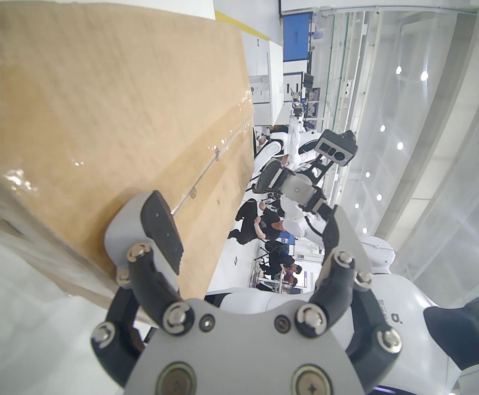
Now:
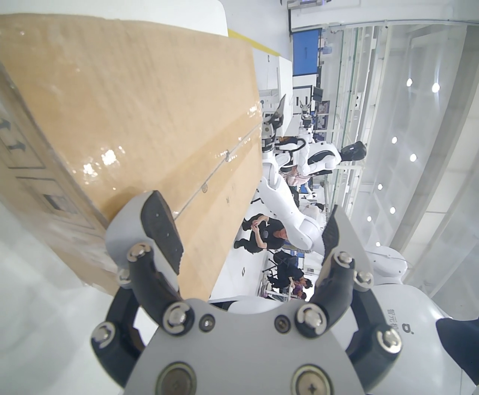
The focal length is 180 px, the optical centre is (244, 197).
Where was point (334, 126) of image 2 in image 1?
[324, 114]
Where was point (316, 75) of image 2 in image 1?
[306, 61]
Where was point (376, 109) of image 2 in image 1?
[366, 97]
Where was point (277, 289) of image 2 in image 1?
[268, 276]
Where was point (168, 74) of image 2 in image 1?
[143, 67]
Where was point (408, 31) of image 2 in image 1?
[399, 18]
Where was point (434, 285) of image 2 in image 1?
[418, 268]
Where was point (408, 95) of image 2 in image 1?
[397, 83]
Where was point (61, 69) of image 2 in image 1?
[1, 72]
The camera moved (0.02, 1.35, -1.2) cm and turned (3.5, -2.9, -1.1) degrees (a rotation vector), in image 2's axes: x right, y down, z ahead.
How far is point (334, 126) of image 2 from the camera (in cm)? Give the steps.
Match in image 1: (324, 114)
Lens distortion: small
Without the rotation = (324, 114) rotated by (-3.5, 2.9, 1.1) degrees = (334, 127)
Disparity in y = 127 − 126 = 1 px, too small to triangulate
Depth ≈ 596.5 cm
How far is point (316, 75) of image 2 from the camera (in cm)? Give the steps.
Match in image 1: (306, 61)
Lens distortion: too large to triangulate
Depth ≈ 536.4 cm
